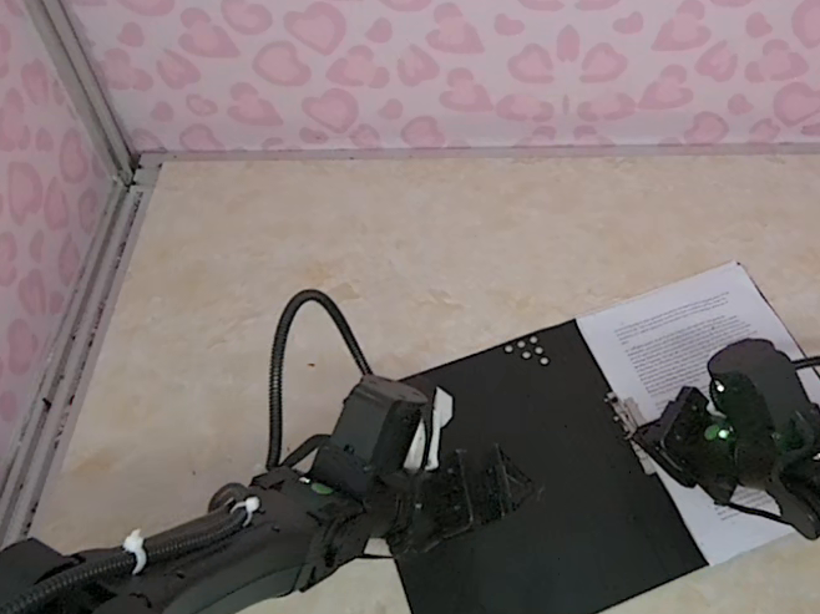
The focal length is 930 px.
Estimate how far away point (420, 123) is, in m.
1.239
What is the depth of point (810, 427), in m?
0.733
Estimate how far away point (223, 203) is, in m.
1.191
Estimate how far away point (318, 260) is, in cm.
113.3
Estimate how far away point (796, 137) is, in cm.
126.9
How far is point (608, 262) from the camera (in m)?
1.123
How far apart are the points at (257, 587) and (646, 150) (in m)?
0.812
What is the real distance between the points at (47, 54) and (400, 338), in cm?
53.7
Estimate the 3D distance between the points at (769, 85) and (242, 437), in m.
0.766
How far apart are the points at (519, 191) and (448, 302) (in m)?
0.191
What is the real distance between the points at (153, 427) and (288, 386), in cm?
34.8
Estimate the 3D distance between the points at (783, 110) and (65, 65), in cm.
90.3
